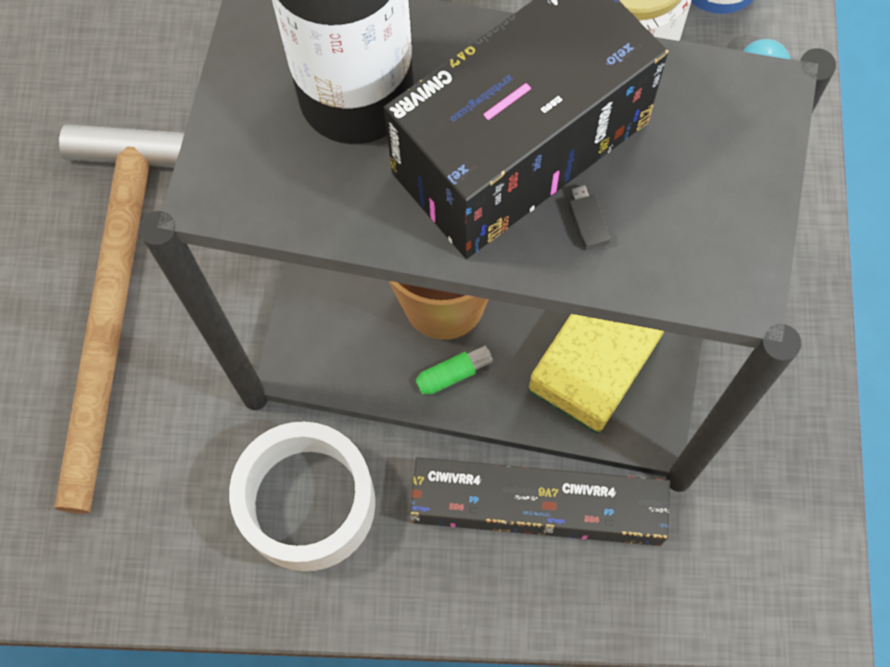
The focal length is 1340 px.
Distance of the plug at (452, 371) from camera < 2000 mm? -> Yes
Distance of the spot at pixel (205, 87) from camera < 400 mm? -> No
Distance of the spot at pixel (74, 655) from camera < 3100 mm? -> Yes
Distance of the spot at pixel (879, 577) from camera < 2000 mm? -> Yes
